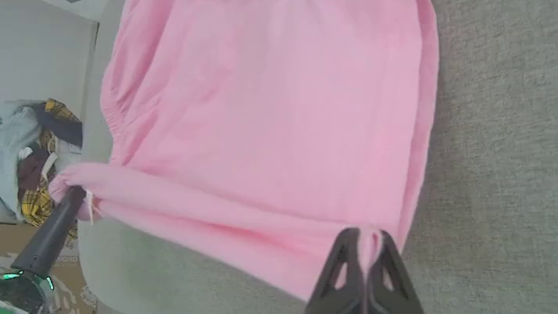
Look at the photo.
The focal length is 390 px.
Point <552, 84> has a depth from the camera of 12.0 cm.
Comparing how far point <453, 131> and point <140, 266> are from the camera, the nearer is point <453, 131>.
Point <348, 165> sits 16.6 cm from the camera.
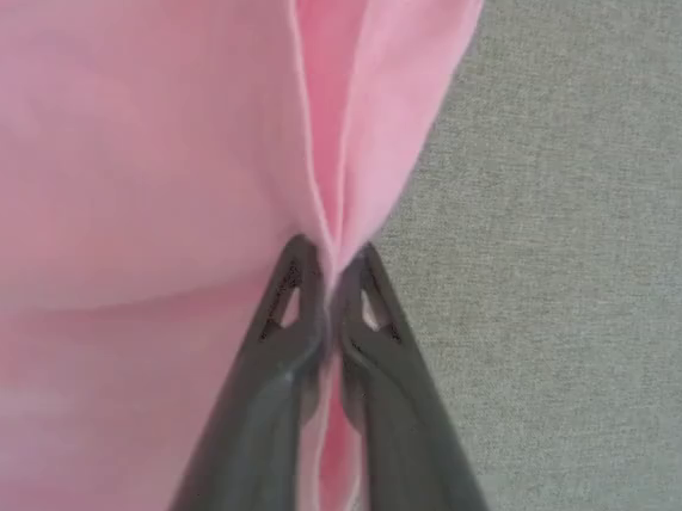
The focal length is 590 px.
Point <204, 128> has a depth from the camera of 13.6 cm.
Point <503, 65> sits 18.5 cm from the camera.
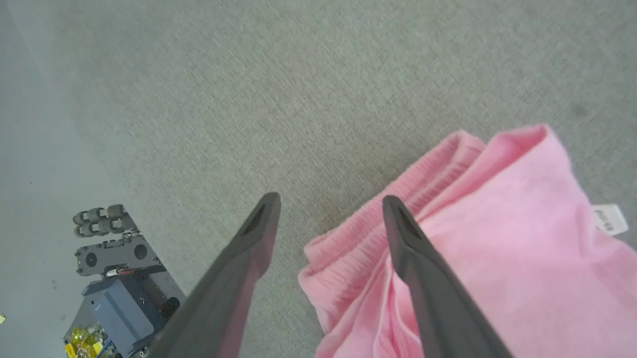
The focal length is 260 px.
Point <203, 83> has a depth from the camera of 18.6 cm.
Point <393, 81> sits 15.6 cm from the camera.
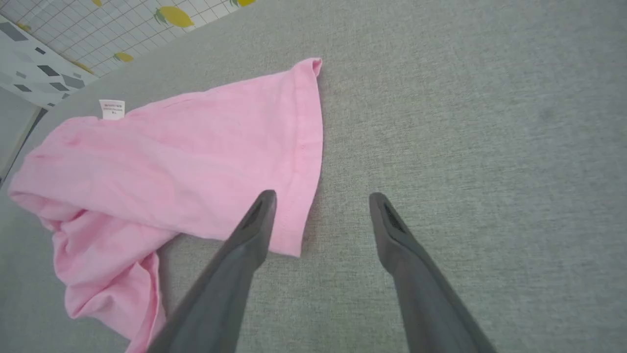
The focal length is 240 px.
Point <426, 122> has a depth from the camera of 15.0 cm.
Point <134, 43> sits 88.2 cm from the camera.
